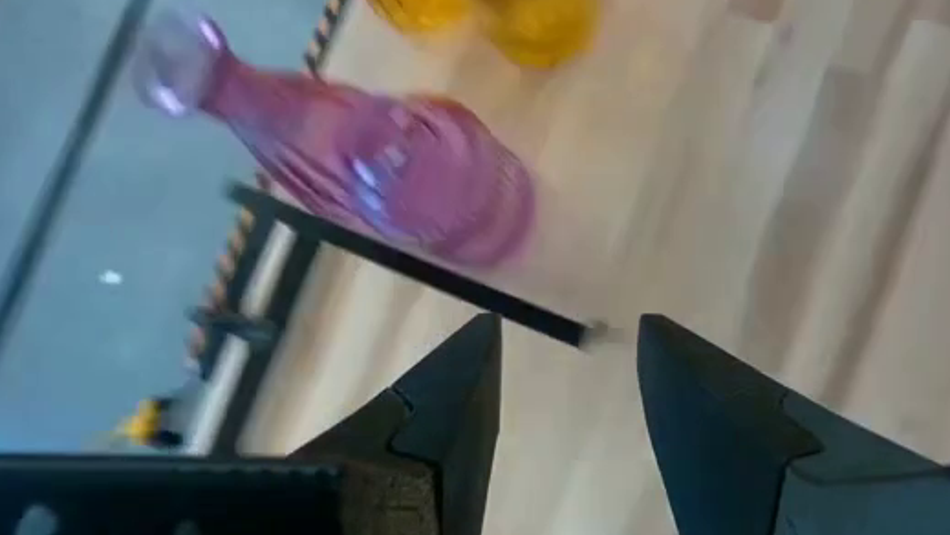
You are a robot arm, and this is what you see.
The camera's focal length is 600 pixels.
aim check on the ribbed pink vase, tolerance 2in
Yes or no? no
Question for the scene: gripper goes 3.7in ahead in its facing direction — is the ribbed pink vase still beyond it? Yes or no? yes
